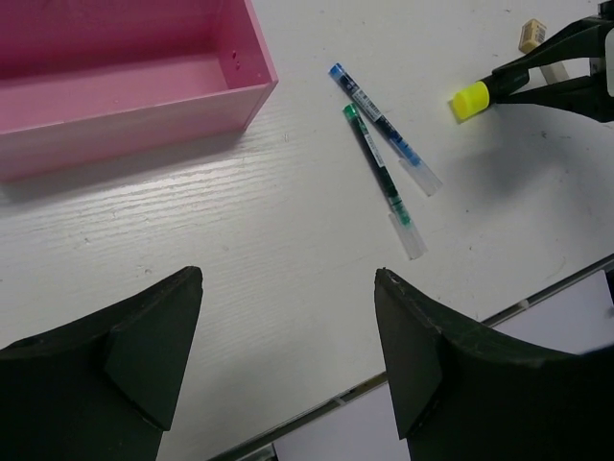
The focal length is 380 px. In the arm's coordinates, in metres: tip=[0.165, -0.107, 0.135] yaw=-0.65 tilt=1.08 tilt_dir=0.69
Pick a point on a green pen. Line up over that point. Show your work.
Green pen: at (401, 220)
Going straight down, the gripper lands at: (222, 282)
Error right in the picture ≈ 0.149 m
Error up in the picture ≈ 0.053 m
Picture right, in the arm's axes = (cos(yaw), sin(yaw)) = (cos(-0.65), sin(-0.65)) = (0.796, -0.605)
Picture up, in the arm's axes = (-sin(yaw), cos(yaw)) = (0.605, 0.796)
Move = error right * picture right + error up * picture up = 0.149 * (0.796, -0.605) + 0.053 * (0.605, 0.796) = (0.151, -0.048) m
Goal = tip + move = (0.165, -0.107) + (0.151, -0.048) = (0.316, -0.155) m
Length of the move = sqrt(0.151^2 + (-0.048)^2) = 0.158 m
Already lined up (within 0.02 m)? 0.158 >= 0.02, so no
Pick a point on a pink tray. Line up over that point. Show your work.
Pink tray: at (106, 79)
Going straight down, the gripper lands at: (222, 282)
Error right in the picture ≈ -0.083 m
Error up in the picture ≈ 0.134 m
Picture right, in the arm's axes = (cos(yaw), sin(yaw)) = (cos(-0.65), sin(-0.65)) = (0.796, -0.605)
Picture up, in the arm's axes = (-sin(yaw), cos(yaw)) = (0.605, 0.796)
Move = error right * picture right + error up * picture up = -0.083 * (0.796, -0.605) + 0.134 * (0.605, 0.796) = (0.015, 0.157) m
Goal = tip + move = (0.165, -0.107) + (0.015, 0.157) = (0.180, 0.050) m
Length of the move = sqrt(0.015^2 + 0.157^2) = 0.158 m
Already lined up (within 0.02 m)? 0.158 >= 0.02, so no
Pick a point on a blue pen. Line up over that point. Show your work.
Blue pen: at (413, 162)
Going straight down, the gripper lands at: (222, 282)
Error right in the picture ≈ 0.163 m
Error up in the picture ≈ 0.105 m
Picture right, in the arm's axes = (cos(yaw), sin(yaw)) = (cos(-0.65), sin(-0.65)) = (0.796, -0.605)
Picture up, in the arm's axes = (-sin(yaw), cos(yaw)) = (0.605, 0.796)
Move = error right * picture right + error up * picture up = 0.163 * (0.796, -0.605) + 0.105 * (0.605, 0.796) = (0.193, -0.015) m
Goal = tip + move = (0.165, -0.107) + (0.193, -0.015) = (0.358, -0.122) m
Length of the move = sqrt(0.193^2 + (-0.015)^2) = 0.194 m
Already lined up (within 0.02 m)? 0.194 >= 0.02, so no
